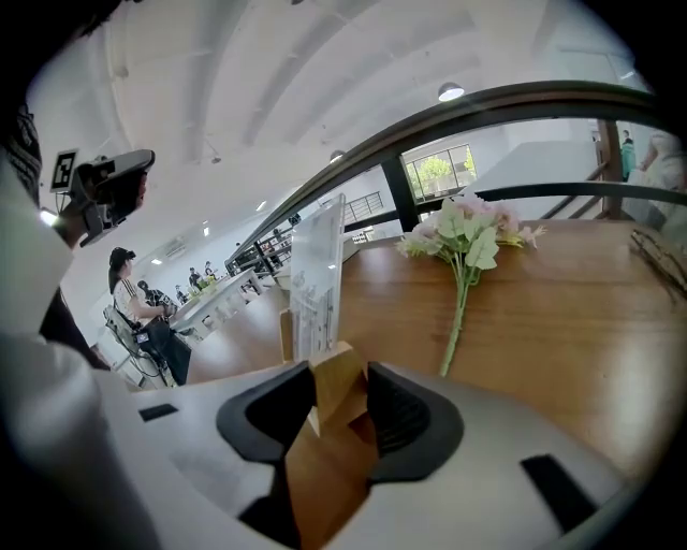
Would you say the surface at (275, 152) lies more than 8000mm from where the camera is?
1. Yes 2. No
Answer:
2
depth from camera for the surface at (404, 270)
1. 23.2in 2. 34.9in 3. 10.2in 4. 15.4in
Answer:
3
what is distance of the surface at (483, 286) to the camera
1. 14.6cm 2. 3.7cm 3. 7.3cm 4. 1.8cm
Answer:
1
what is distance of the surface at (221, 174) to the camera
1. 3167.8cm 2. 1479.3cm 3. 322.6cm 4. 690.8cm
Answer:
3
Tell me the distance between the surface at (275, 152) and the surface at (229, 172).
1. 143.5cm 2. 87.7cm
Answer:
1
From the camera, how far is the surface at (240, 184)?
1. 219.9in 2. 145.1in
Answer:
2
